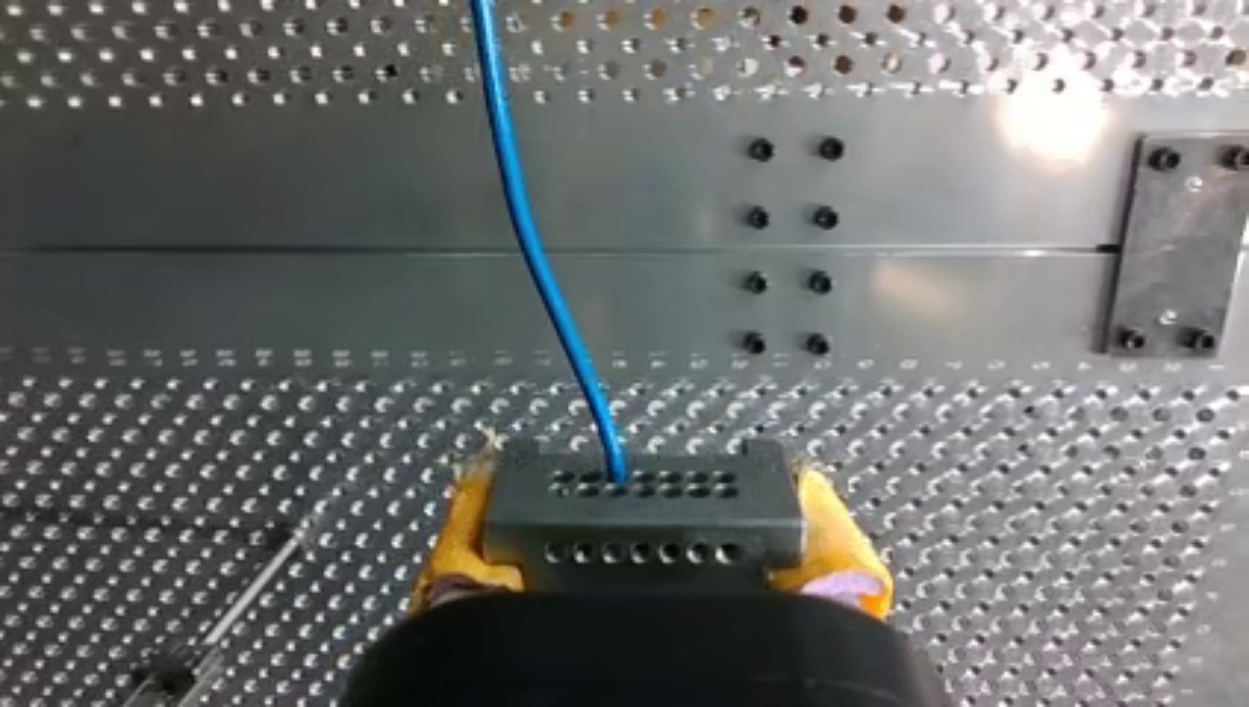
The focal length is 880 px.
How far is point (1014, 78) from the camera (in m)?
0.377
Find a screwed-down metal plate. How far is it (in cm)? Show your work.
Location: (1191, 175)
Endpoints: (1165, 353), (1200, 135)
Size in the image = sqrt((1200 - 1165)**2 + (353 - 135)**2) = 221 px
Physical size ~ 9.7 cm
Distance from the camera = focal length * physical size / size in the image = 880 * 9.7 / 221 = 38.6 cm
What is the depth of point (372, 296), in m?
0.436
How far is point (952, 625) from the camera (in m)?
0.473
